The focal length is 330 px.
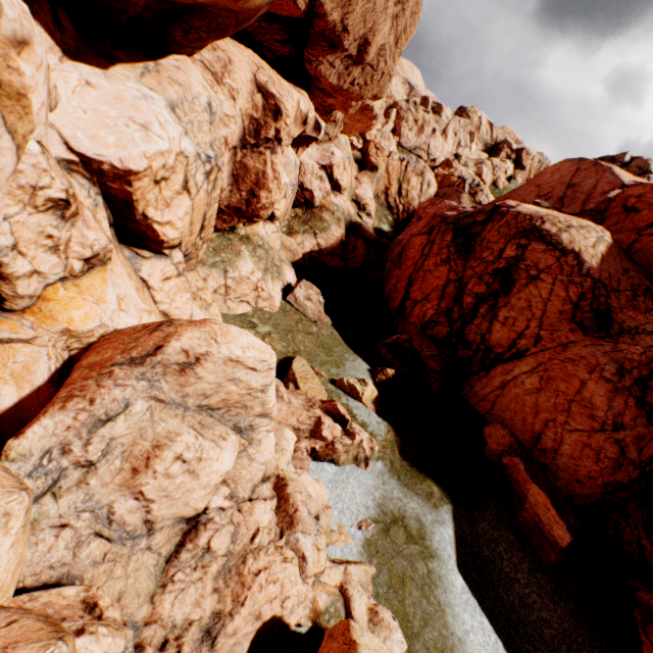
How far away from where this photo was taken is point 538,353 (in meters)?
19.4

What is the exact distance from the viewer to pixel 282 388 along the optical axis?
12.7m

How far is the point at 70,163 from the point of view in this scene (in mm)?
7449

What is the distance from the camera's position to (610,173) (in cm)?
3609

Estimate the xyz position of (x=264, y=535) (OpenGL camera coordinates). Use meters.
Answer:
(-1.65, -5.57, -8.72)

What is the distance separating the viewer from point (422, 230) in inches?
1085

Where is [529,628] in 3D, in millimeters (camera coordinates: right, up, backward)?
(7056, -10504, -11375)

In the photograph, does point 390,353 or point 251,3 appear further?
point 390,353

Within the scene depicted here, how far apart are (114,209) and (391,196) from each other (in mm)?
40931

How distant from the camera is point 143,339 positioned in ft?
24.7

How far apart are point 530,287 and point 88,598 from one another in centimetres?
2268

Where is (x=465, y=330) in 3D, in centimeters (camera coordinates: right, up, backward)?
(932, -24, -2184)

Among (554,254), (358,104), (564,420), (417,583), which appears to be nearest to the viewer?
(417,583)

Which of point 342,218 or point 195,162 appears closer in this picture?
point 195,162

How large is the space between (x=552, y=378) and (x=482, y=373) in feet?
12.6

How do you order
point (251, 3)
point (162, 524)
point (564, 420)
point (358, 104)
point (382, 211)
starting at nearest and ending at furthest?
point (162, 524) < point (251, 3) < point (564, 420) < point (358, 104) < point (382, 211)

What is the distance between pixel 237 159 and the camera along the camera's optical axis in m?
15.7

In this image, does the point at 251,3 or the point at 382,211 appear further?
the point at 382,211

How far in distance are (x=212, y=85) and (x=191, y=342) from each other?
35.1ft

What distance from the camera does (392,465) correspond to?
1491 cm

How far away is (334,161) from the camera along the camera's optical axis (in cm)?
3047

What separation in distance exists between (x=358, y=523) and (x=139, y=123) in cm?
1445

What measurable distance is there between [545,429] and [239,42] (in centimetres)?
2933
